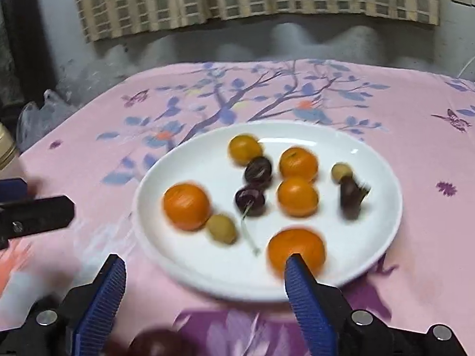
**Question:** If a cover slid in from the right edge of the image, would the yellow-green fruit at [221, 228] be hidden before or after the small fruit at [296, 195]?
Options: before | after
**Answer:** after

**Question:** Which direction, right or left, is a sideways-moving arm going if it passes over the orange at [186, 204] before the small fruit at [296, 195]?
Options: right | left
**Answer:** right

